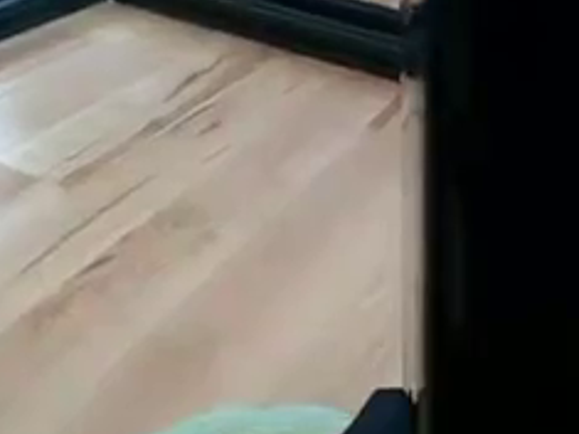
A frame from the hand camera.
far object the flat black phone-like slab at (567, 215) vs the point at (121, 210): the point at (121, 210)
